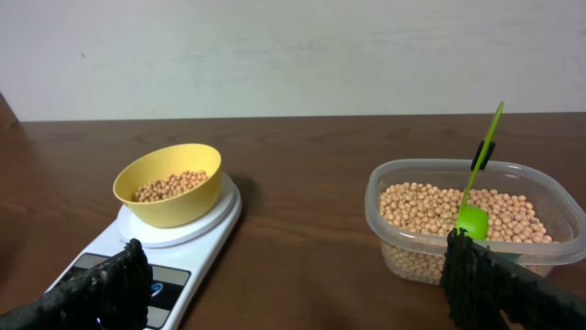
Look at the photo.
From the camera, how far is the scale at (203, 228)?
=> Roughly 31.9 cm
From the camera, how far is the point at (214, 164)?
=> Roughly 35.0 cm
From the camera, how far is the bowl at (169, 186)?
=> Roughly 36.1 cm
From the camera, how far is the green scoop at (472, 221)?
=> Roughly 24.2 cm
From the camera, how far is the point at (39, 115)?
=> Roughly 84.2 cm
